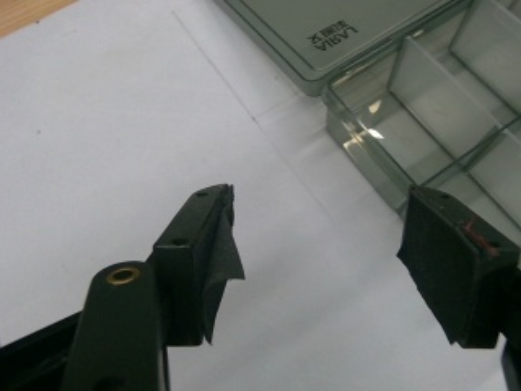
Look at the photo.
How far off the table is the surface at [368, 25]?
Approximately 1.9 cm

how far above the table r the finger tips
Approximately 6.9 cm

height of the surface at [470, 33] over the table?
Approximately 2.2 cm

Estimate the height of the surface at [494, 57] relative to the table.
Approximately 1.9 cm

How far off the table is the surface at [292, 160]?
Approximately 0.0 cm

